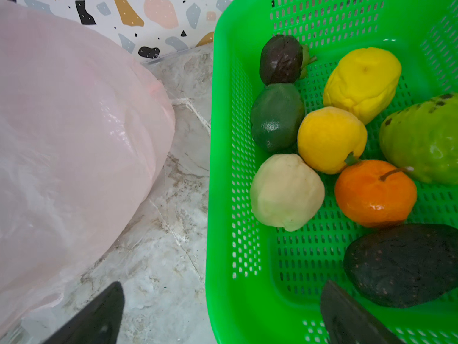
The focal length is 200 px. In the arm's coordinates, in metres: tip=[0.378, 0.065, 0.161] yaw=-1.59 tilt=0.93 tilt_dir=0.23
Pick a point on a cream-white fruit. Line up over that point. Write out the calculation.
Cream-white fruit: pixel (287, 187)
Going straight down, the gripper lands at: (254, 283)
Error right in the image ≈ 0.039 m
Error up in the image ≈ 0.072 m
Image right, in the arm's axes = (cos(yaw), sin(yaw)) = (cos(-1.59), sin(-1.59)) = (-0.019, -1.000)
Image up, in the arm's axes = (-sin(yaw), cos(yaw)) = (1.000, -0.019)
Move = error right × image right + error up × image up = 0.039 × (-0.019, -1.000) + 0.072 × (1.000, -0.019) = (0.071, -0.040) m
New position = tip + move = (0.378, 0.065) + (0.071, -0.040) = (0.449, 0.025) m
Distance to move = √(0.071² + (-0.040)²) = 0.081 m
Lined up already (within 0.02 m)? 0.081 ≥ 0.02, so no
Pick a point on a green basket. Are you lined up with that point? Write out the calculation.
Green basket: pixel (270, 267)
Going straight down, the gripper lands at: (254, 283)
Error right in the image ≈ 0.010 m
Error up in the image ≈ 0.013 m
Image right, in the arm's axes = (cos(yaw), sin(yaw)) = (cos(-1.59), sin(-1.59)) = (-0.019, -1.000)
Image up, in the arm's axes = (-sin(yaw), cos(yaw)) = (1.000, -0.019)
Move = error right × image right + error up × image up = 0.010 × (-0.019, -1.000) + 0.013 × (1.000, -0.019) = (0.013, -0.010) m
New position = tip + move = (0.378, 0.065) + (0.013, -0.010) = (0.391, 0.055) m
Distance to move = √(0.013² + (-0.010)²) = 0.016 m
Lined up (within 0.02 m)? 0.016 < 0.02, so yes
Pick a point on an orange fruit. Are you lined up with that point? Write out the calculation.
Orange fruit: pixel (375, 190)
Going straight down, the gripper lands at: (254, 283)
Error right in the image ≈ 0.110 m
Error up in the image ≈ 0.068 m
Image right, in the arm's axes = (cos(yaw), sin(yaw)) = (cos(-1.59), sin(-1.59)) = (-0.019, -1.000)
Image up, in the arm's axes = (-sin(yaw), cos(yaw)) = (1.000, -0.019)
Move = error right × image right + error up × image up = 0.110 × (-0.019, -1.000) + 0.068 × (1.000, -0.019) = (0.066, -0.111) m
New position = tip + move = (0.378, 0.065) + (0.066, -0.111) = (0.444, -0.046) m
Distance to move = √(0.066² + (-0.111)²) = 0.129 m
Lined up (within 0.02 m)? 0.129 ≥ 0.02, so no
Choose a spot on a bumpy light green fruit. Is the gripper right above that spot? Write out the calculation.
Bumpy light green fruit: pixel (436, 137)
Going straight down, the gripper lands at: (254, 283)
Error right in the image ≈ 0.156 m
Error up in the image ≈ 0.099 m
Image right, in the arm's axes = (cos(yaw), sin(yaw)) = (cos(-1.59), sin(-1.59)) = (-0.019, -1.000)
Image up, in the arm's axes = (-sin(yaw), cos(yaw)) = (1.000, -0.019)
Move = error right × image right + error up × image up = 0.156 × (-0.019, -1.000) + 0.099 × (1.000, -0.019) = (0.096, -0.158) m
New position = tip + move = (0.378, 0.065) + (0.096, -0.158) = (0.474, -0.093) m
Distance to move = √(0.096² + (-0.158)²) = 0.185 m
Lined up (within 0.02 m)? 0.185 ≥ 0.02, so no
